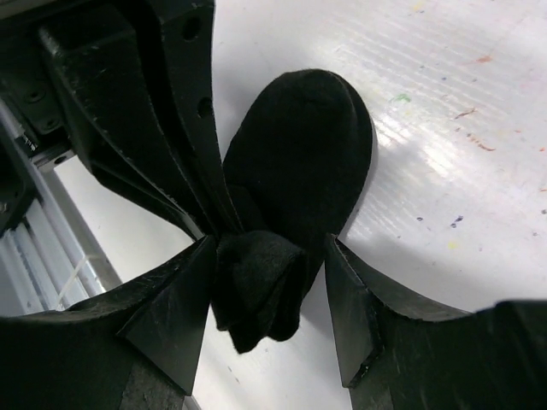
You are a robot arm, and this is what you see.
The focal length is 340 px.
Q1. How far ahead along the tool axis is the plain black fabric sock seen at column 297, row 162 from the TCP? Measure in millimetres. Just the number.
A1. 54

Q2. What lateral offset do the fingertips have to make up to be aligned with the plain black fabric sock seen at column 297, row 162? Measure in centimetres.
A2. right: 1.4

